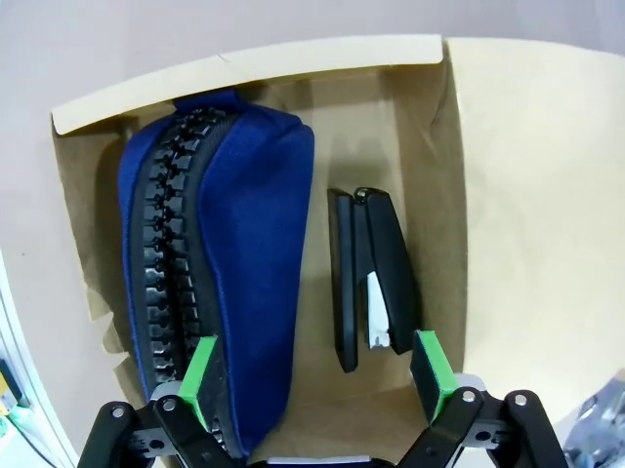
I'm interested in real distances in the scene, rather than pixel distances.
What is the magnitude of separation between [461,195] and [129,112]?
0.512 ft

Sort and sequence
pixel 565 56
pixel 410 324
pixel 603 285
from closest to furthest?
pixel 565 56, pixel 603 285, pixel 410 324

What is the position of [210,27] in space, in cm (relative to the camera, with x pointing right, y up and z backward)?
(-6.7, 13.9, -19.5)

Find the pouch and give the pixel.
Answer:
(249,264)

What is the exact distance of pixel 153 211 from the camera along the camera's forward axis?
12.9 centimetres

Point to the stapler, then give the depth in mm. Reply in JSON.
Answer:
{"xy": [371, 283], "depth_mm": 221}

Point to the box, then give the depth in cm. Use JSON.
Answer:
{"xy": [245, 60], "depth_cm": 12.6}

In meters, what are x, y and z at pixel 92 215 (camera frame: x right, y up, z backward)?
(-0.112, 0.012, -0.155)

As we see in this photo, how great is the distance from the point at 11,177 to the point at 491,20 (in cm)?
39.0

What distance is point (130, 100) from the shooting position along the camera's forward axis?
12.5cm

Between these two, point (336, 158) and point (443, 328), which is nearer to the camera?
point (443, 328)

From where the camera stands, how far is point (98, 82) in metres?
0.20

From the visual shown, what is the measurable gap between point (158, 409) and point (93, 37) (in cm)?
24.3

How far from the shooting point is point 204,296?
142mm

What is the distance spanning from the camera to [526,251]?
15.2 centimetres

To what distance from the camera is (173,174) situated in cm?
12.9

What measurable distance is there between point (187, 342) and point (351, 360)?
4.69 inches

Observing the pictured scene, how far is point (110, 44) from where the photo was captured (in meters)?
0.19

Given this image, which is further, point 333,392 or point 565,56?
point 333,392

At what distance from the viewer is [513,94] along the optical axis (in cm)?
13.3
